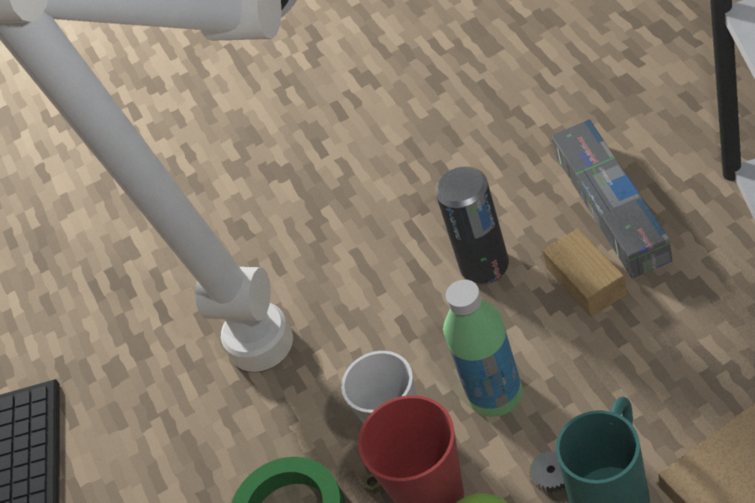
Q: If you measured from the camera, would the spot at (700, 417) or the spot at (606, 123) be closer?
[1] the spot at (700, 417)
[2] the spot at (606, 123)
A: 1
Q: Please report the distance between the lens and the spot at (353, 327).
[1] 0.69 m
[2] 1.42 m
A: 2
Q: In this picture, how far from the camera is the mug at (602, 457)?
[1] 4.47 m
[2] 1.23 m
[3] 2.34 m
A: 2
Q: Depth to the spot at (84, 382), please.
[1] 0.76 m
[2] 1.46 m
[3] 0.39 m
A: 2
